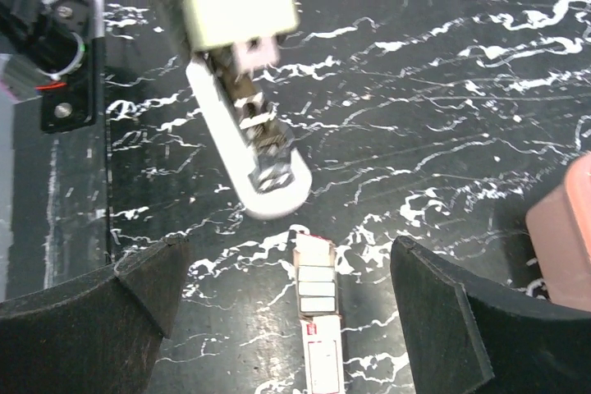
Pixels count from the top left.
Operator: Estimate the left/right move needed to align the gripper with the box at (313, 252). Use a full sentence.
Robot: For the fingers to line up with the box at (313, 252), the hand should shift 17 millimeters to the right.
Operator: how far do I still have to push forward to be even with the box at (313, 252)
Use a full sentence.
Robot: The forward offset of the box at (313, 252) from the gripper's fingertips along the approach axis is 101 millimeters.
